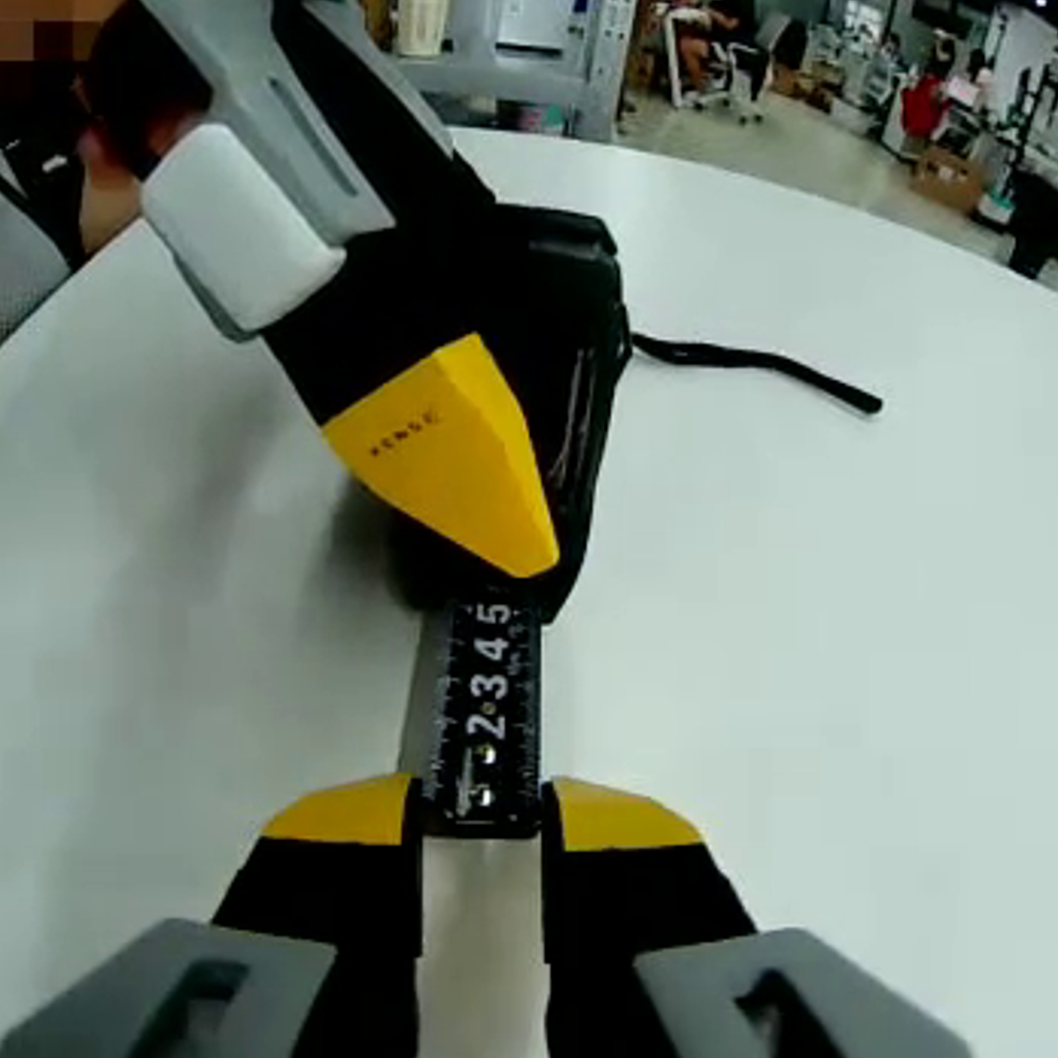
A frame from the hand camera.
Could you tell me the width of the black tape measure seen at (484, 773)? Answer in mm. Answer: 21 mm
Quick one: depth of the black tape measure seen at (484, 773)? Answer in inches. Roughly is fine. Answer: 4 in
